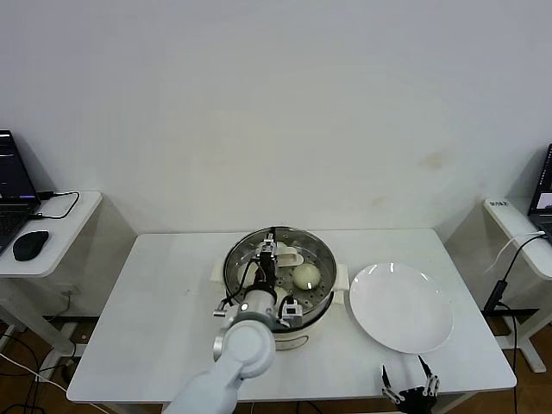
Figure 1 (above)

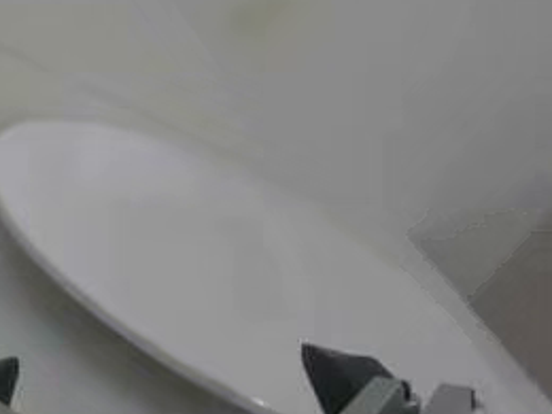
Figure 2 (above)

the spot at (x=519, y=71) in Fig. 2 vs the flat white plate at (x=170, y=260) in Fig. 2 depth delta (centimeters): 37.7
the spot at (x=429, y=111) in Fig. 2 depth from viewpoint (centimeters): 77.5
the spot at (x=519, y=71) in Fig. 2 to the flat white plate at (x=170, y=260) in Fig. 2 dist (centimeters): 51.3
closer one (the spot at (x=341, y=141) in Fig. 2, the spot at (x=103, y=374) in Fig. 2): spot at (x=103, y=374) in Fig. 2
